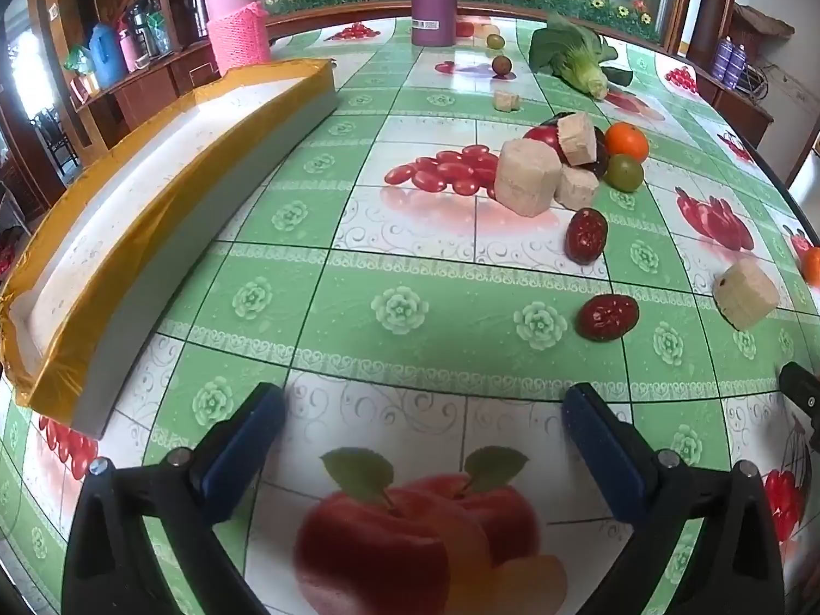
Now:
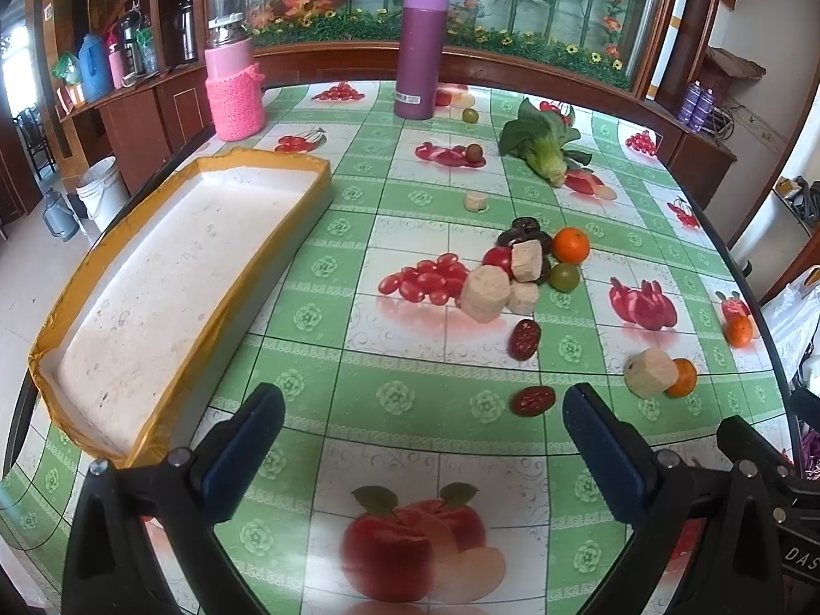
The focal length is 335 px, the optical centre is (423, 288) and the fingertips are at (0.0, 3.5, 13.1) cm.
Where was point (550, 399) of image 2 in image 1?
[632, 312]
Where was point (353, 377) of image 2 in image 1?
[340, 283]
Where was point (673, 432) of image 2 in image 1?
[769, 377]
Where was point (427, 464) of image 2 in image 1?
[445, 414]
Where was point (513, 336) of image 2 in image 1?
[570, 231]
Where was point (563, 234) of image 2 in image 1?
[616, 128]
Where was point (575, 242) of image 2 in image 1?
[631, 136]
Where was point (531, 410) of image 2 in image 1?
[609, 328]
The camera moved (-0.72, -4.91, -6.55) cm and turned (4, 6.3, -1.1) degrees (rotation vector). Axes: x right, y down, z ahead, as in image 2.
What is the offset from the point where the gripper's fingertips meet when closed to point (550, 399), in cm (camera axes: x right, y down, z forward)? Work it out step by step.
Match in image 1: (632, 312)
Lens distortion: too large to triangulate
Depth by eye ≈ 19.1 cm
Right of the camera ≈ 7.9 cm
Down from the camera ≈ 6.9 cm
From the fingertips = (right, down, depth) − fingertips = (7.9, 6.9, 19.1) − (0.0, 3.5, 13.1) = (7.9, 3.4, 6.0) cm
Between the fingers? no
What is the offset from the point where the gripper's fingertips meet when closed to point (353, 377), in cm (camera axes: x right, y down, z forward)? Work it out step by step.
Match in image 1: (340, 283)
Lens distortion: small
Corrected for the turn = (340, 283) rotated by (-4, -6.3, 1.1) degrees = (299, 305)
Disparity in y = 305 − 377 = -72 px
Pixels from centre = 305 − 288 = 17 px
Depth = (focal length × move down − pixels from centre × move ahead) / disparity = (335 × (-4.91) − 17 × (-6.55)) / (-72) = (-1644.85 − (-111.35)) / (-72) = -1533.5 / (-72) = 21.3 cm
Right of the camera ≈ -4.6 cm
Down from the camera ≈ 5.8 cm
From the fingertips = (right, down, depth) − fingertips = (-4.6, 5.8, 21.3) − (0.0, 3.5, 13.1) = (-4.6, 2.3, 8.2) cm
Between the fingers? no
